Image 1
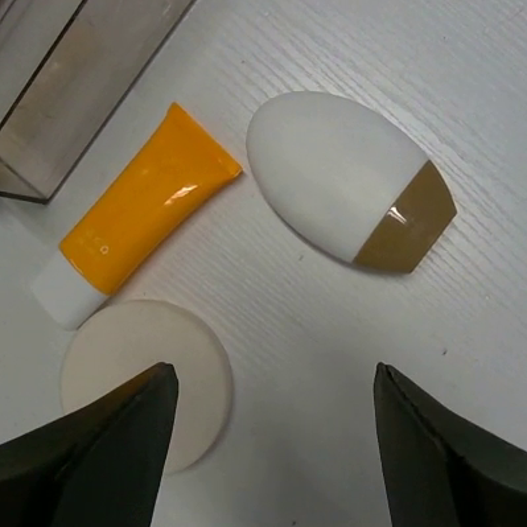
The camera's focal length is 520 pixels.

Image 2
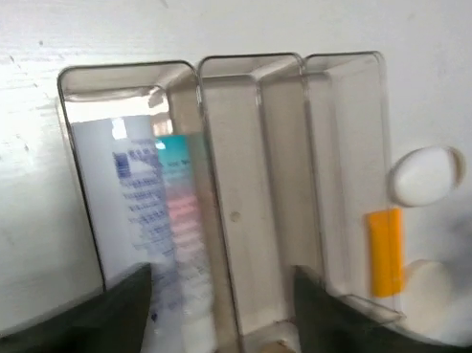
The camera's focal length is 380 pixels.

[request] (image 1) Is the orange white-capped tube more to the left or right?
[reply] Left.
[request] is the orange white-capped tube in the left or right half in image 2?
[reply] Right.
